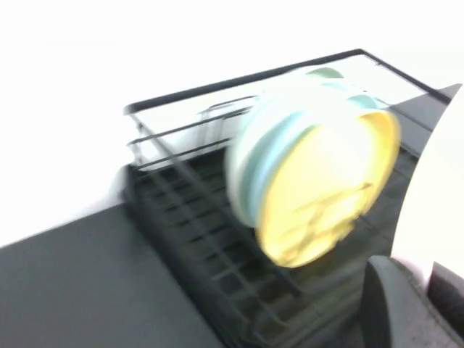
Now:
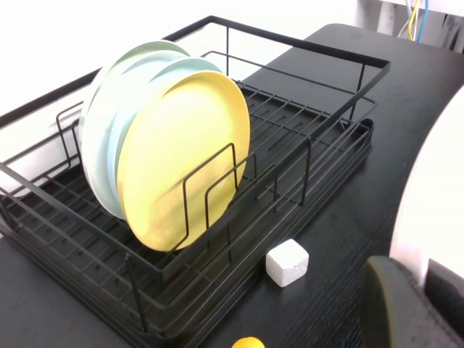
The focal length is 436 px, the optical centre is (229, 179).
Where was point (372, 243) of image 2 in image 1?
out of view
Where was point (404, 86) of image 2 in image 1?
out of view
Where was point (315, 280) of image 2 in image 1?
hidden
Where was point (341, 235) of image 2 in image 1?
hidden
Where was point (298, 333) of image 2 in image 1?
out of view
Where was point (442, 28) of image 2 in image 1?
out of view
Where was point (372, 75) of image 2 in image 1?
out of view
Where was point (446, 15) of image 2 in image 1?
out of view
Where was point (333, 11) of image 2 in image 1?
out of view
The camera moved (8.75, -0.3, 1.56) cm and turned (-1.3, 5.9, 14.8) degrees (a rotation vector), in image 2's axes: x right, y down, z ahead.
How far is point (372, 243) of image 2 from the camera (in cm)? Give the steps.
Same point in image 1: out of view, so can't triangulate
Estimated depth ≈ 52.6 cm
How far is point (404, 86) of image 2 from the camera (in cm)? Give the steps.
Same point in image 1: out of view, so can't triangulate
Estimated depth ≈ 81.5 cm
